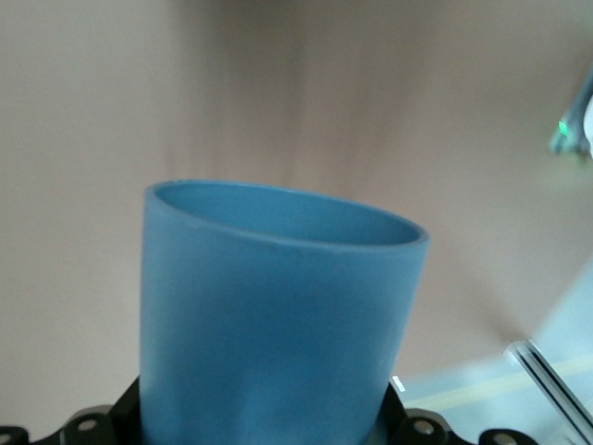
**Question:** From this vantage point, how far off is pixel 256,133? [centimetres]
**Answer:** 42.9 centimetres.

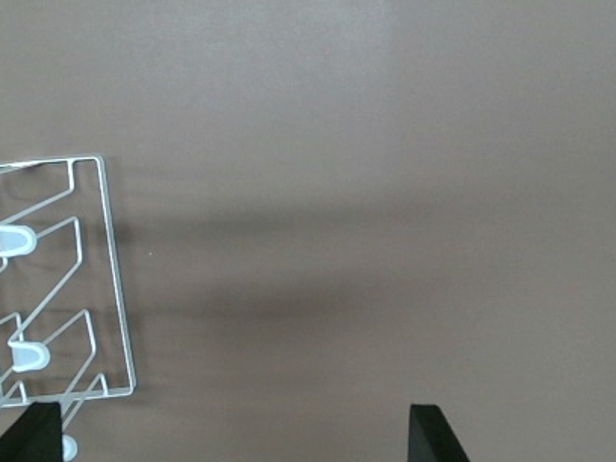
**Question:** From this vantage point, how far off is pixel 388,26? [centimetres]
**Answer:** 50.0 centimetres.

